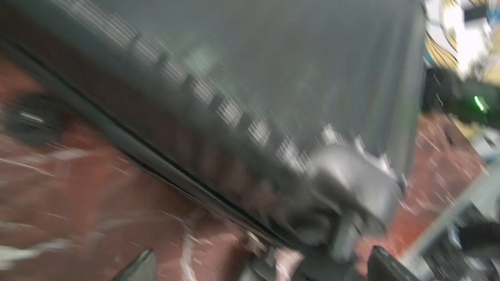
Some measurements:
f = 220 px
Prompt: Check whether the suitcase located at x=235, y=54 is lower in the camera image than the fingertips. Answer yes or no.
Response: No

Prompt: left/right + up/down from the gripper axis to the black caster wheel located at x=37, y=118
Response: 304 mm to the left, 30 mm down

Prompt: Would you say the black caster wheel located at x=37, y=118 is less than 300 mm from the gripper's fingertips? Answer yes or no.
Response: No

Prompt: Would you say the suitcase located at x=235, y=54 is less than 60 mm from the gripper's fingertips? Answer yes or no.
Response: No

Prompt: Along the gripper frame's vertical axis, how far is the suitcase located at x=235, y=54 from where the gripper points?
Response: 67 mm up

